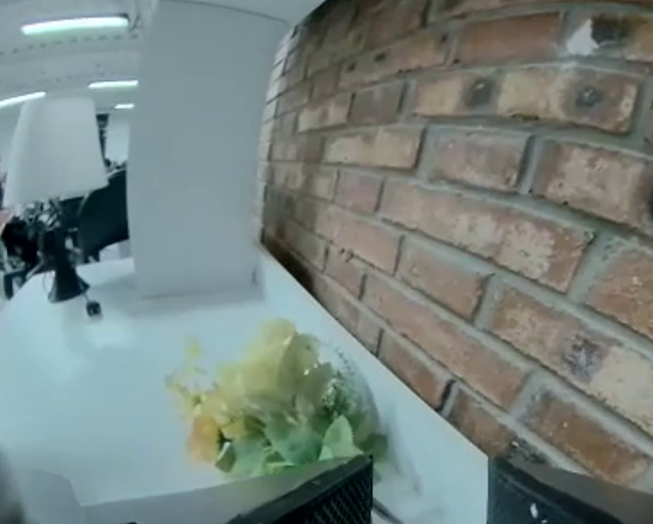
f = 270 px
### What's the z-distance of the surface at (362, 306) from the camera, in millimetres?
371

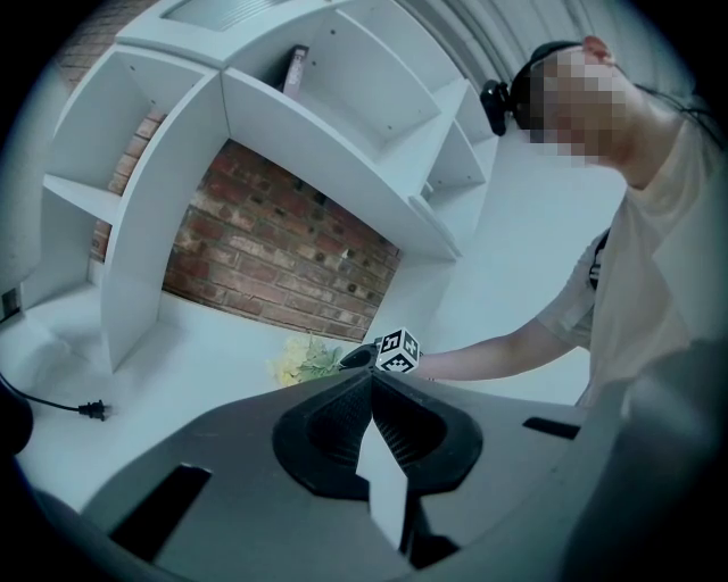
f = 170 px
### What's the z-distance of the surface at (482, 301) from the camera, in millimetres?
689

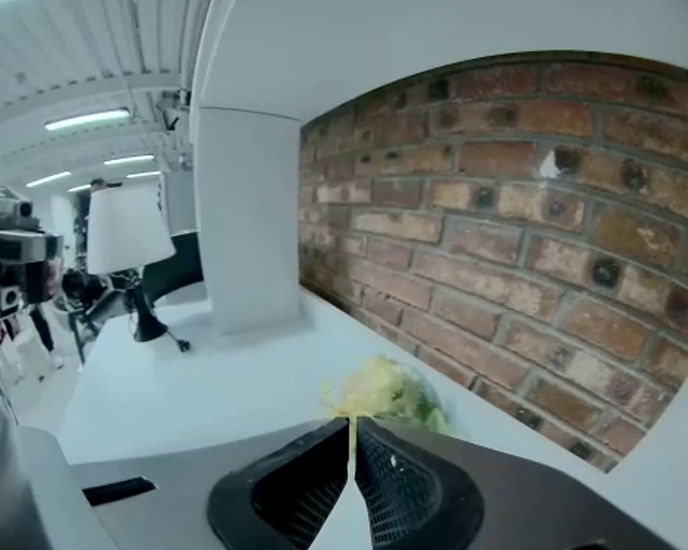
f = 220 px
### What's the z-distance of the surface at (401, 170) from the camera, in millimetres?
384

